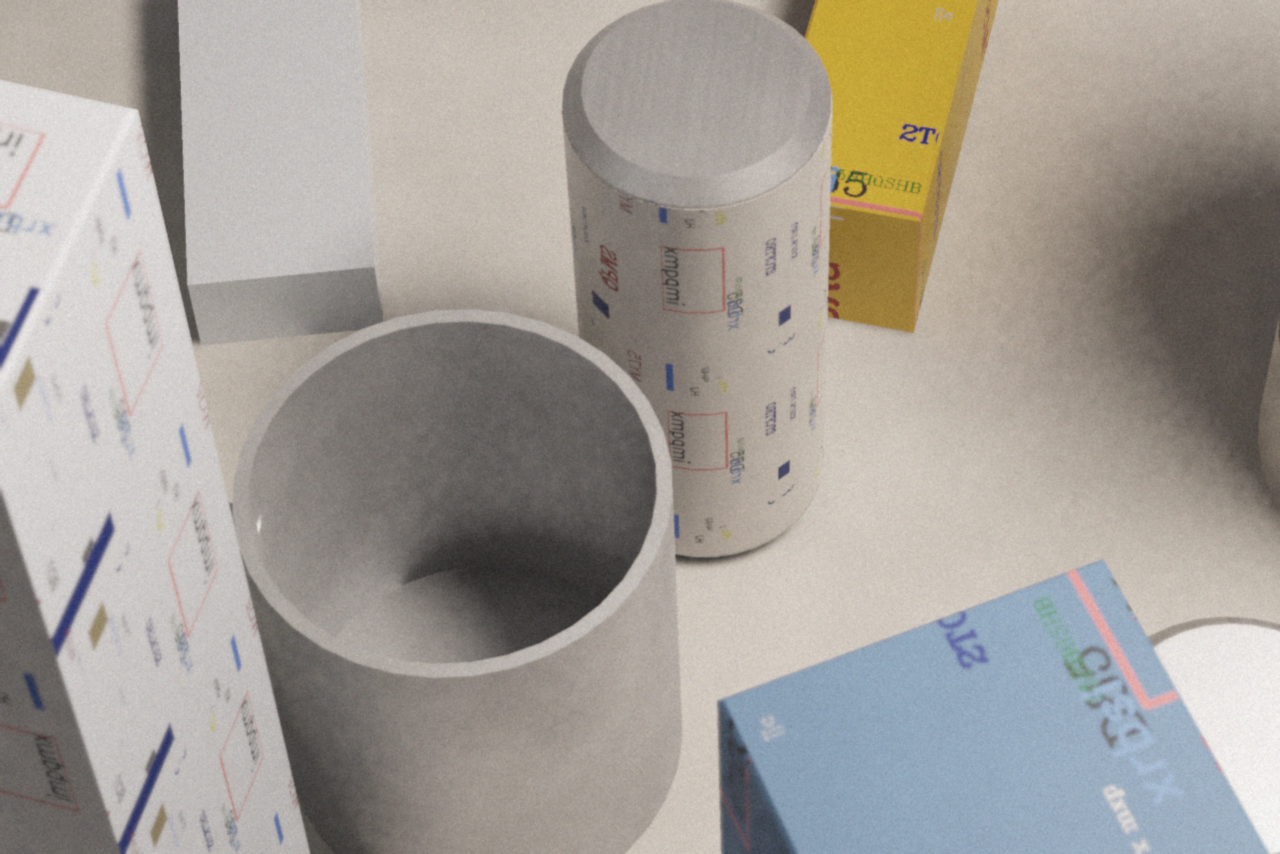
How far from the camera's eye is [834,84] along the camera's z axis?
80.5cm

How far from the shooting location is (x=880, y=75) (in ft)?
2.64

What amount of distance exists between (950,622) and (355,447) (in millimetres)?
231

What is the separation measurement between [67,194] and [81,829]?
122 millimetres

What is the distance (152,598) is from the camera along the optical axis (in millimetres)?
550

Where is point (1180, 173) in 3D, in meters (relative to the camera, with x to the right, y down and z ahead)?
(0.129, -0.061, 0.843)

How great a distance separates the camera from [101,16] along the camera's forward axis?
0.88 meters

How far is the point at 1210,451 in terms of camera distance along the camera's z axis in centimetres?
79.7

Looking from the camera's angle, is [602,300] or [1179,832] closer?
[1179,832]

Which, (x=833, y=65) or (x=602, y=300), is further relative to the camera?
(x=833, y=65)

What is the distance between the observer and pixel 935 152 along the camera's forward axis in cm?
79.3

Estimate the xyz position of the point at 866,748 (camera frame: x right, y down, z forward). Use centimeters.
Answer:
(3.3, 4.7, 51.3)

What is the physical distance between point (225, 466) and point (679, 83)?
0.561ft

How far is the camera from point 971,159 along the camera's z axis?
0.85 m

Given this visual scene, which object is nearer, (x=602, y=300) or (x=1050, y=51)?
(x=602, y=300)

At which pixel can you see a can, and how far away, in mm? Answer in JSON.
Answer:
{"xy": [709, 251], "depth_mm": 689}

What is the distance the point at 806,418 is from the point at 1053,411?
0.250 ft

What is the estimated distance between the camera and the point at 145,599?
1.795 ft
